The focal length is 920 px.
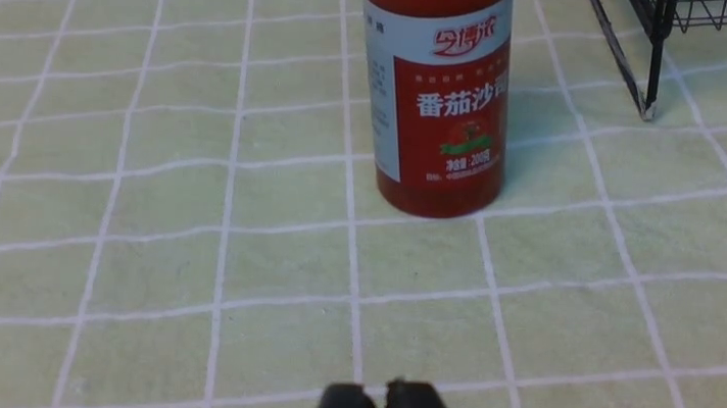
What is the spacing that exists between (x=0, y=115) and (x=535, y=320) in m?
0.26

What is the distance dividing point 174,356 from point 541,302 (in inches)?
4.95

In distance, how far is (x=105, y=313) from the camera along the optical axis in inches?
12.72

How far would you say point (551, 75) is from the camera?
16.41 inches

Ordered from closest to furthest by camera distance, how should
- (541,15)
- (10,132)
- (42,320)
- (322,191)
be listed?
(42,320) < (322,191) < (10,132) < (541,15)

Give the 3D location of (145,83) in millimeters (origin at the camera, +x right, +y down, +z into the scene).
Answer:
(-102, -57, 434)

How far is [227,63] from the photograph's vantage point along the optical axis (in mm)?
442

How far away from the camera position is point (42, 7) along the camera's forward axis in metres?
0.49

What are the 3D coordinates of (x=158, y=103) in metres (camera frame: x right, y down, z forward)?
(-0.093, -0.046, 0.420)

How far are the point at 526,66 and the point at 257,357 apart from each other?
19.8 centimetres

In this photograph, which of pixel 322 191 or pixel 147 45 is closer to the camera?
pixel 322 191

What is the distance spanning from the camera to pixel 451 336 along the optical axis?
306mm

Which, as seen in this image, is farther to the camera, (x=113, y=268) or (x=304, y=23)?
(x=304, y=23)

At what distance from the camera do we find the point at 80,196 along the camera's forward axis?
37.3 centimetres

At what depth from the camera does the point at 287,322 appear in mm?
315

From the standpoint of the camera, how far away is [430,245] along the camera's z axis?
1.113 ft

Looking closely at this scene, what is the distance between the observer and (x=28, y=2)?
19.69 inches

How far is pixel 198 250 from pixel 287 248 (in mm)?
33

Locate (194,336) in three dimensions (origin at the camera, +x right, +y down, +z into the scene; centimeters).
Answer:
(-5.7, 4.5, 31.3)

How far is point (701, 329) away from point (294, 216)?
0.499ft

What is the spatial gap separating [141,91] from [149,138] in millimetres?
38

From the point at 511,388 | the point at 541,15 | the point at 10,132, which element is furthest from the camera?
the point at 541,15

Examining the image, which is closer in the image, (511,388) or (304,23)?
(511,388)
